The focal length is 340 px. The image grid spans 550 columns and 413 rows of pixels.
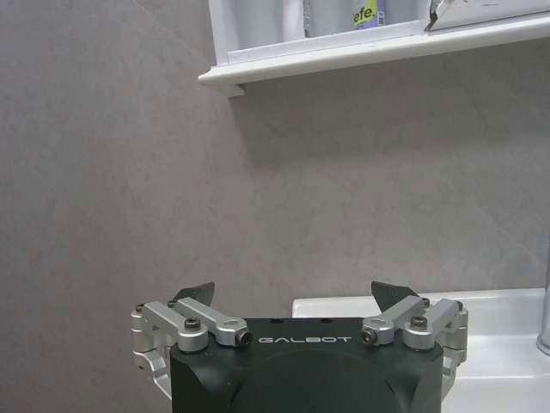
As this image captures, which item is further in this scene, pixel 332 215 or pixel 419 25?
pixel 332 215

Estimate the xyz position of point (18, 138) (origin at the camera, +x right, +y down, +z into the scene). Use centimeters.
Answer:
(-49.8, -13.9, 64.3)

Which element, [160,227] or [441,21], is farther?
[160,227]

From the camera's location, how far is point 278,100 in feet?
1.809

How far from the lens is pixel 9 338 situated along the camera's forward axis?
0.742 metres

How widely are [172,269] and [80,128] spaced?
0.312 metres

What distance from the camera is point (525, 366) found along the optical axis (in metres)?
0.466

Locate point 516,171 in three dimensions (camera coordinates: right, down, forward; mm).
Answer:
(369, -59, 514)

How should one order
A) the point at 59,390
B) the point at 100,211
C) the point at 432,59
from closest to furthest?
the point at 432,59 < the point at 100,211 < the point at 59,390

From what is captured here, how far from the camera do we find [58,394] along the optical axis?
2.464ft

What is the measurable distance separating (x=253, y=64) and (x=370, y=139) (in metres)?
0.222

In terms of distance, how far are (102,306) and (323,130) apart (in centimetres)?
56.0

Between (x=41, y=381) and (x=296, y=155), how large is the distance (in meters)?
0.762

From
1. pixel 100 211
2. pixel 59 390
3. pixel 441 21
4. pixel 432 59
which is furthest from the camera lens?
pixel 59 390

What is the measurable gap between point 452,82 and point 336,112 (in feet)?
0.581

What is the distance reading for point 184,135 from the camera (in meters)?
0.589

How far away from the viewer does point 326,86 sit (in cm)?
53.6

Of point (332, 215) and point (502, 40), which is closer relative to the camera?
point (502, 40)

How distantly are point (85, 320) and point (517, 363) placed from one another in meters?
0.776

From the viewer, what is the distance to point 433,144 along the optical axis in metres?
0.526

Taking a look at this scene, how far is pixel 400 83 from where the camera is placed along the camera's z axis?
51.8cm

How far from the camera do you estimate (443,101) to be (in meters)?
0.513

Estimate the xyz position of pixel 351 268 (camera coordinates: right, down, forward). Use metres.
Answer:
(0.129, 0.102, 0.585)
